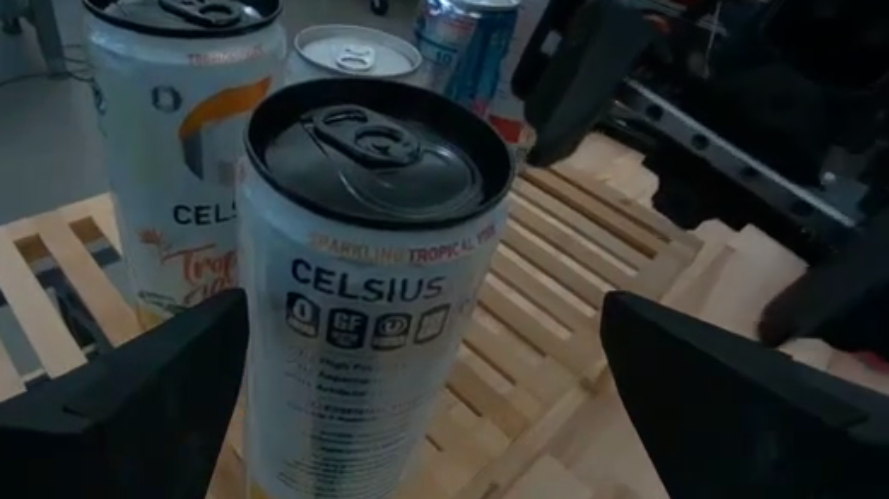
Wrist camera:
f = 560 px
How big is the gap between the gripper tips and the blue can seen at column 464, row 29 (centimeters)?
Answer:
19.7 centimeters, roughly.
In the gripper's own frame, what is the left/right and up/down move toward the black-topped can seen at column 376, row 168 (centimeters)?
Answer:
It's 1.2 centimeters to the left and 2.9 centimeters up in the gripper's frame.
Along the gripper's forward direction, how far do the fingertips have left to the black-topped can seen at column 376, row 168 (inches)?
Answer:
Approximately 0.2 inches.
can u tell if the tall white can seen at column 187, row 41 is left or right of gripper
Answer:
The tall white can seen at column 187, row 41? left.
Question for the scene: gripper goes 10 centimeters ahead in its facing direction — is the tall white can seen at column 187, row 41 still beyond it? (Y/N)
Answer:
N
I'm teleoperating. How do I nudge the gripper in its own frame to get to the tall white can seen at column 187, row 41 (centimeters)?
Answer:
The TCP reaches the tall white can seen at column 187, row 41 after a tool-frame translation of 6.0 centimeters to the left, 5.1 centimeters up and 4.8 centimeters forward.
